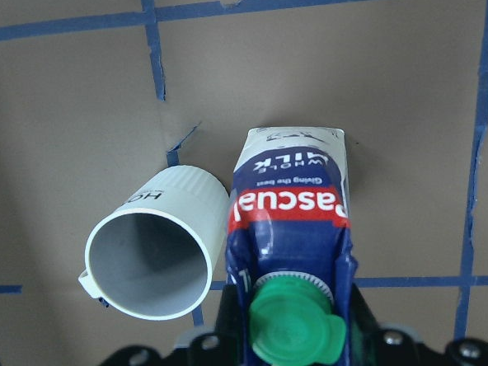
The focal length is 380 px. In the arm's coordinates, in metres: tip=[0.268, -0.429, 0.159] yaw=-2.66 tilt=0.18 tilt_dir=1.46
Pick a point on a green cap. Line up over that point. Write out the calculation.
Green cap: pixel (295, 330)
Spot straight below the gripper: (289, 306)
Error right in the image ≈ 0.003 m
Error up in the image ≈ 0.008 m (as if seen from straight overhead; perspective puts the point's pixel below the landing spot)
Image right, in the arm's axes = (cos(yaw), sin(yaw)) = (cos(-2.66), sin(-2.66)) = (-0.886, -0.463)
Image up, in the arm's axes = (-sin(yaw), cos(yaw)) = (0.463, -0.886)
Move = error right · image right + error up · image up = 0.003 · (-0.886, -0.463) + 0.008 · (0.463, -0.886) = (0.001, -0.008) m
New position = tip + move = (0.268, -0.429) + (0.001, -0.008) = (0.269, -0.437) m
Distance to move = √(0.001² + (-0.008)²) = 0.008 m
Already lined up (within 0.02 m)? 0.008 < 0.02, so yes
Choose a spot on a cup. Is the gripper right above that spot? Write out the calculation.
Cup: pixel (152, 252)
Spot straight below the gripper: (289, 306)
Error right in the image ≈ -0.116 m
Error up in the image ≈ -0.049 m (as if seen from straight overhead; perspective puts the point's pixel above the landing spot)
Image right, in the arm's axes = (cos(yaw), sin(yaw)) = (cos(-2.66), sin(-2.66)) = (-0.886, -0.463)
Image up, in the arm's axes = (-sin(yaw), cos(yaw)) = (0.463, -0.886)
Move = error right · image right + error up · image up = -0.116 · (-0.886, -0.463) + (-0.049) · (0.463, -0.886) = (0.080, 0.097) m
New position = tip + move = (0.268, -0.429) + (0.080, 0.097) = (0.348, -0.332) m
Distance to move = √(0.080² + 0.097²) = 0.126 m
Lined up (within 0.02 m)? 0.126 ≥ 0.02, so no
